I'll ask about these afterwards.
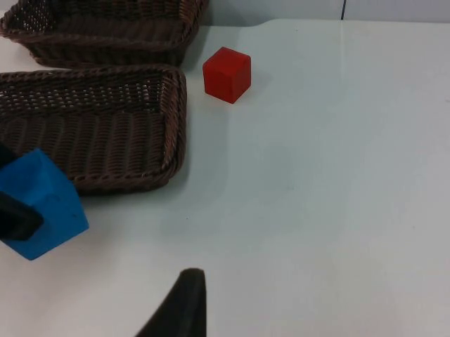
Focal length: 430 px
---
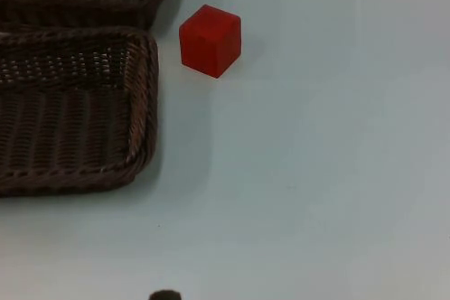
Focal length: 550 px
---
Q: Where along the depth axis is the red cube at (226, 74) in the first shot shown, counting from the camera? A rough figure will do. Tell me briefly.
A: 56 centimeters or so.
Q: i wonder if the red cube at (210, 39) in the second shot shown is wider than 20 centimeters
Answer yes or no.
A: No
